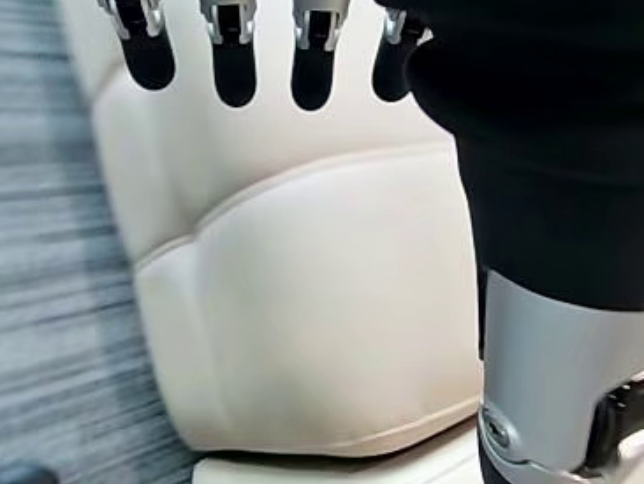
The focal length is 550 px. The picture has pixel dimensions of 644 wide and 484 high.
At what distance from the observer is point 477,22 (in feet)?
0.174

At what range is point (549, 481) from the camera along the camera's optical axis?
0.297 ft

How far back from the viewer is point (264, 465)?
0.465m

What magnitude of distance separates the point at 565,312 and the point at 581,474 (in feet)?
0.115

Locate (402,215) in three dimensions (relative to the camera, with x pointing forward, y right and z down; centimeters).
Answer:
(40.3, 5.7, -2.0)

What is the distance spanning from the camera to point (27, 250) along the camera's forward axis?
0.591m

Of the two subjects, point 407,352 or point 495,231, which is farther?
point 407,352

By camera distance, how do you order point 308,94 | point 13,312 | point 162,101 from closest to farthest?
1. point 308,94
2. point 162,101
3. point 13,312

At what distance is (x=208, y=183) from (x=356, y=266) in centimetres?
13.9

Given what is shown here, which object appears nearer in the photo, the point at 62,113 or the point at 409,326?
the point at 409,326

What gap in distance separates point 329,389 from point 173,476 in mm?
352

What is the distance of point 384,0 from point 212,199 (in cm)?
37.9

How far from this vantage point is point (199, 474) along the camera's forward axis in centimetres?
56.1

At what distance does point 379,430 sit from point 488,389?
30.4 centimetres

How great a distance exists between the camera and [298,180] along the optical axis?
1.262ft

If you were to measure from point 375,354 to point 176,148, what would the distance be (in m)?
0.237

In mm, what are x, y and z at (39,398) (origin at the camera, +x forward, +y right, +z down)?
(564, -298, 164)

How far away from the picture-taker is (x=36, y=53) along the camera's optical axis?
659mm

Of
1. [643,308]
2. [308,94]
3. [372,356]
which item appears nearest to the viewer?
[643,308]

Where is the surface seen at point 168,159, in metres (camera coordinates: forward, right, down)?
(0.471, -0.137, -0.074)

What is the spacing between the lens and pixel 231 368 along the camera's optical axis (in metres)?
0.441

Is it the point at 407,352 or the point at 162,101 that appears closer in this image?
the point at 407,352

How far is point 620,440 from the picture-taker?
8.2 cm
